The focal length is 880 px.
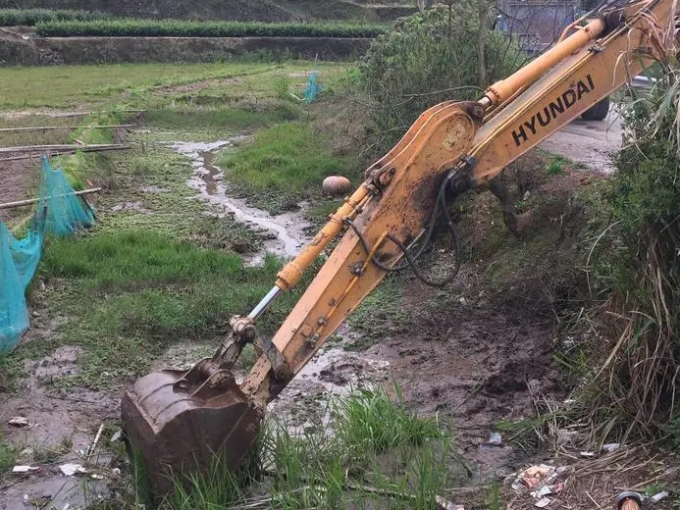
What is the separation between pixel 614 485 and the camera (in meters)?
4.97

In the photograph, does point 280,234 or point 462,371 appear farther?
point 280,234

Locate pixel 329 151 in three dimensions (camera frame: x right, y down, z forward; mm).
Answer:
(-189, -1834, 15464)

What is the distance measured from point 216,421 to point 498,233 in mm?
5104

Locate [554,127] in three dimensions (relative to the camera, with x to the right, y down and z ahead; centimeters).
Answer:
(152, -90, 613)

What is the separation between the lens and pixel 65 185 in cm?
1127

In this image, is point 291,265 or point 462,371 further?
point 462,371

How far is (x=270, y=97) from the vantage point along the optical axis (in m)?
24.1

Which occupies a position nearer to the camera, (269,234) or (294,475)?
(294,475)

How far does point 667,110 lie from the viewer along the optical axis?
5615mm

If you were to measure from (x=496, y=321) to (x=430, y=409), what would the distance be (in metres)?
1.69

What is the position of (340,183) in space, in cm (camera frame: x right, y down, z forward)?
(1, -57, 704)

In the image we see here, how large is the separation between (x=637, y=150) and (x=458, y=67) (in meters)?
5.80

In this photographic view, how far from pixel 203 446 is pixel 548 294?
392 cm

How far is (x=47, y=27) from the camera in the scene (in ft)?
112

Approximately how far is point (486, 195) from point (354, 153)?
447cm

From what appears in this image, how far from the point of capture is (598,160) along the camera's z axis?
10710mm

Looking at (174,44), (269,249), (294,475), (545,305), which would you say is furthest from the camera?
(174,44)

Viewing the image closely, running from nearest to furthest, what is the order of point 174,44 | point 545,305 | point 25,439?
point 25,439 → point 545,305 → point 174,44

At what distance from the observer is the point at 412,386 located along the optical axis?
731 centimetres

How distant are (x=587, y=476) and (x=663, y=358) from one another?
87cm

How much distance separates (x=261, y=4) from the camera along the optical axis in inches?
1651

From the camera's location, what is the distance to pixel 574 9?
538 inches
